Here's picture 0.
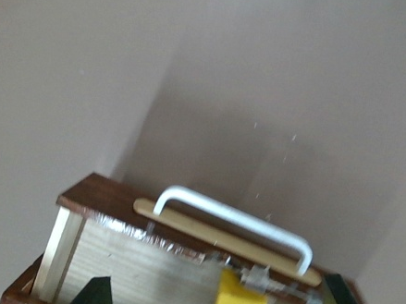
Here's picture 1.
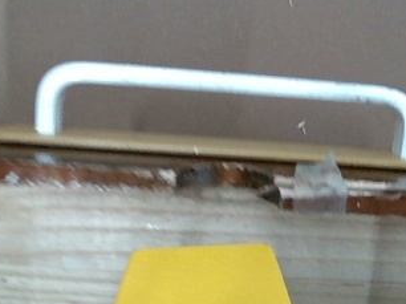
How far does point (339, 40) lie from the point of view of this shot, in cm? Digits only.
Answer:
35.8
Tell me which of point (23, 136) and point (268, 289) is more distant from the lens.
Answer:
point (23, 136)
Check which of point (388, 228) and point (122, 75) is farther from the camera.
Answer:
point (388, 228)
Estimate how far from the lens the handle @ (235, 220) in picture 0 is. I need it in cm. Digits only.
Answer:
35.4
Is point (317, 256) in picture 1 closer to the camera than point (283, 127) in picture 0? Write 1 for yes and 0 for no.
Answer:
1
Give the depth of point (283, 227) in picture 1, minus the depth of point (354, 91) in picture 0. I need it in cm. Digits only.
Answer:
-18.9
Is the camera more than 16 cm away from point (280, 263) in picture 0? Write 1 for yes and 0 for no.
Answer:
1
